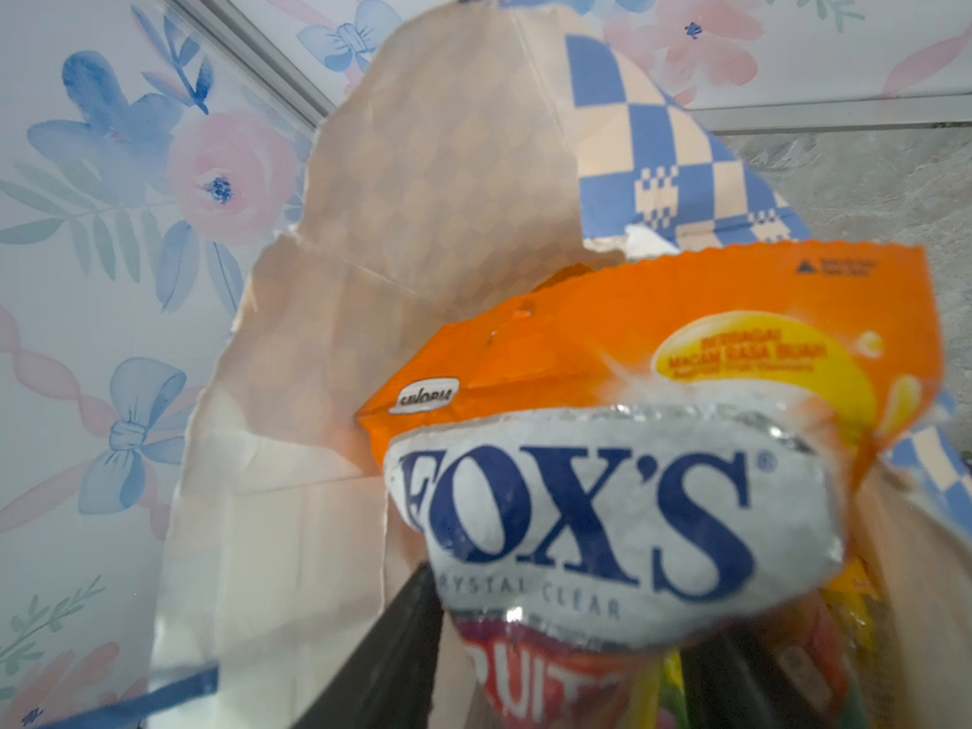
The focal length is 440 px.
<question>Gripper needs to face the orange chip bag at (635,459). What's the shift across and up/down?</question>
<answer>right: 1 in / up: 2 in</answer>
